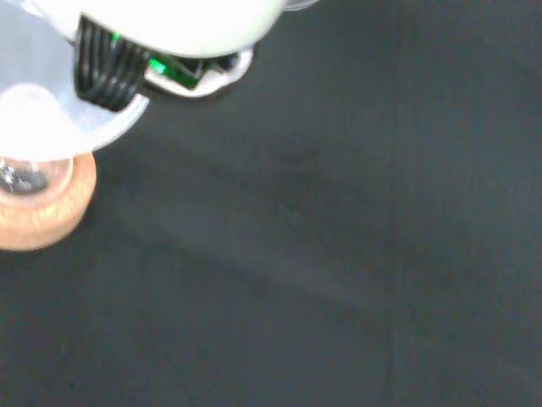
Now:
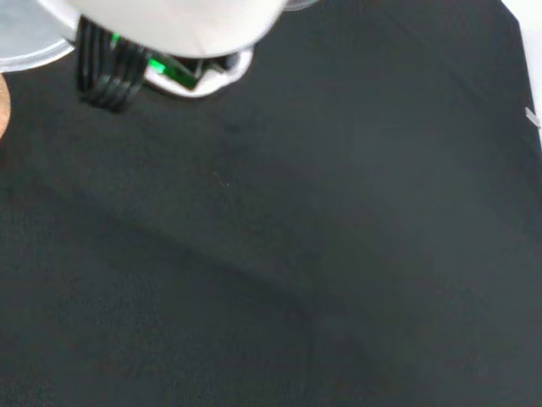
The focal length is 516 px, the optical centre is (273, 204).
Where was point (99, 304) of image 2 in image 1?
[187, 333]
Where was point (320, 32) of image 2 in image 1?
[373, 54]
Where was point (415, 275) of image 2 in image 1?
[499, 282]
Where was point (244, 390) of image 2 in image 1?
out of view
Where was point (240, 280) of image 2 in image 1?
[313, 301]
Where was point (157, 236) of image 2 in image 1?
[232, 268]
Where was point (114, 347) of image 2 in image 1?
[203, 371]
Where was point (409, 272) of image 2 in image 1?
[492, 279]
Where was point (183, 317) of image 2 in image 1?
[263, 340]
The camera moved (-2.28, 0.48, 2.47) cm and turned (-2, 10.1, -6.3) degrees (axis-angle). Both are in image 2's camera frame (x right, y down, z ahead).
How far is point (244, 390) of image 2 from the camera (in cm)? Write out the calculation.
In image 1: out of view, so can't triangulate
Depth by eye: about 34.6 cm
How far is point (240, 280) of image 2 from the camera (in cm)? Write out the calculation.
In image 1: (313, 301)
Lens distortion: small
Corrected for the turn = (313, 301) rotated by (2, -10.1, 6.3) degrees = (212, 282)
Parallax in x = 212 - 240 = -28 px
Pixels from centre = 212 - 273 = -61 px
Depth = (focal length * move right - pixels from centre * move ahead) / parallax = (516 * (-2.28) - (-61) * 2.47) / (-28) = (-1176.48 - (-150.67)) / (-28) = -1025.81 / (-28) = 36.6 cm
